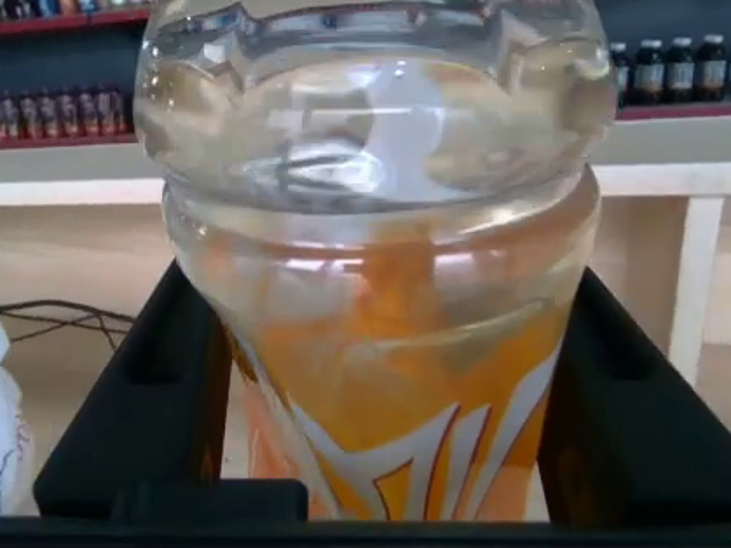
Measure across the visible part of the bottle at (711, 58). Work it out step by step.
True span ≈ 18.0 cm
Edges: (711, 35), (711, 100)
Span in the image = 100 − 35 = 65 px
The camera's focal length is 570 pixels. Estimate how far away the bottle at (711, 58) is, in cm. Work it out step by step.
Distance from the camera = focal length × true span / span in the image = 570 × 18.0 / 65 = 157.8 cm
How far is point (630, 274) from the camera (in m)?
0.41
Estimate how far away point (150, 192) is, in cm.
39.4
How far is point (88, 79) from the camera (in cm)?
190.6
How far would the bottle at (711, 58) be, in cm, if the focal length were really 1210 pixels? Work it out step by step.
Distance from the camera = focal length × true span / span in the image = 1210 × 18.0 / 65 = 335.1 cm
